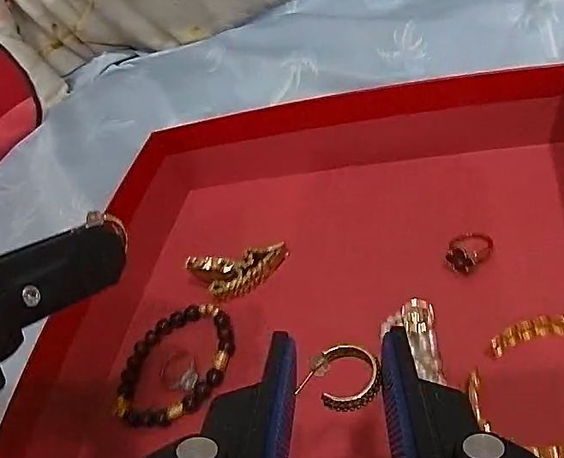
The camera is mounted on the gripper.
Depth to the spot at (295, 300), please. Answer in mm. 250
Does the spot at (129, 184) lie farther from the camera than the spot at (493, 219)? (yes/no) Yes.
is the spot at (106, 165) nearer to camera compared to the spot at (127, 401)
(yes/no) No.
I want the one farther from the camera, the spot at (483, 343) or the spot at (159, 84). spot at (159, 84)
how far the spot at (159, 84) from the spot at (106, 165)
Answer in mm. 96
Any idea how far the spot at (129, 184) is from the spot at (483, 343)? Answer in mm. 205
